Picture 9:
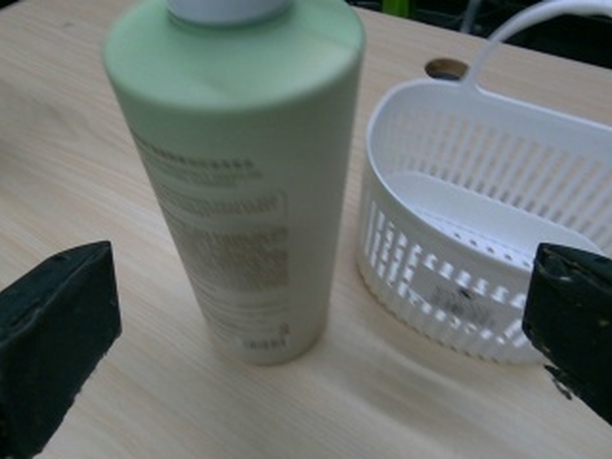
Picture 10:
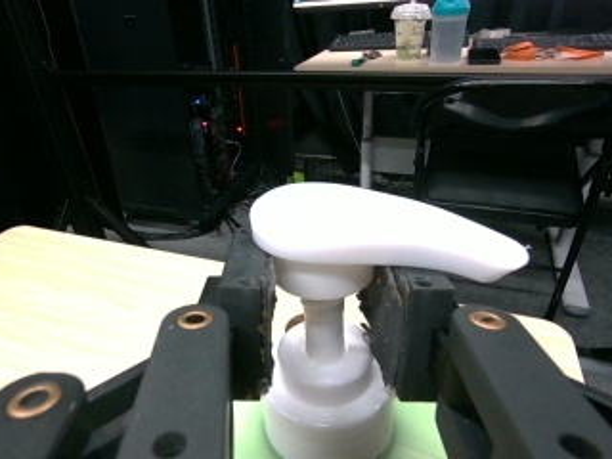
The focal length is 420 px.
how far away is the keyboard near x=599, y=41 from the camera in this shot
108.8 cm

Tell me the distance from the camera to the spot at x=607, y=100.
87.9 cm

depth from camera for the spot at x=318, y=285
8.9 cm

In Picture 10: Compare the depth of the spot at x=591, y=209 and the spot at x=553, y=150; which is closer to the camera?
the spot at x=591, y=209

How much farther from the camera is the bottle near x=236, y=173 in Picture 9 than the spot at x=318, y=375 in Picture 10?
2.8 cm

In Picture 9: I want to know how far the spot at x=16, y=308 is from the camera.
6.0 cm

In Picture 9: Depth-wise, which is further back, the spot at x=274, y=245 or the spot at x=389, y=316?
the spot at x=389, y=316

